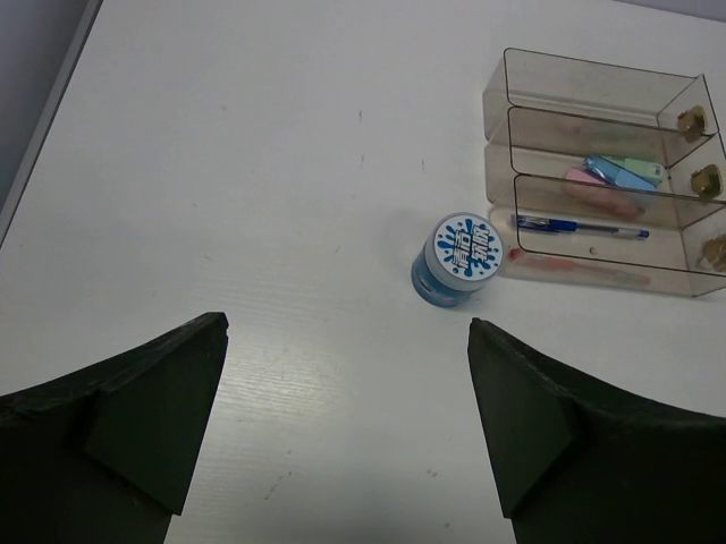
Project the fingertip-to-blue pen seen at (631, 235) vector onto the approach axis: how long is it in centimetres? 25.1 cm
Work out how far left or right the blue pen seen at (631, 235) is from the claw. Report lengths in centimetres. right: 28.8 cm
